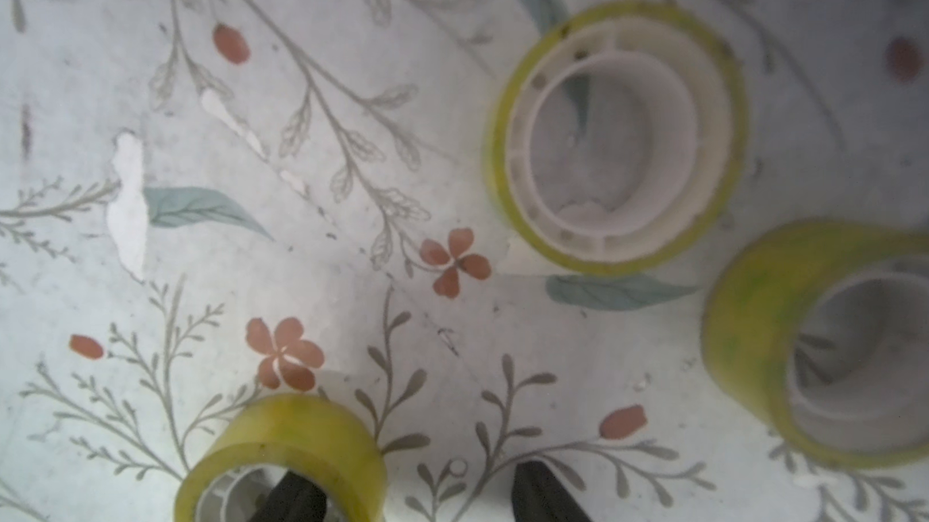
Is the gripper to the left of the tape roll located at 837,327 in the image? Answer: yes
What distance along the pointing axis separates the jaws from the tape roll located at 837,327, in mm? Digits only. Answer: 8
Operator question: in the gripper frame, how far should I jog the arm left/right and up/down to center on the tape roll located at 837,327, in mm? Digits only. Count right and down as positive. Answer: 91, -39
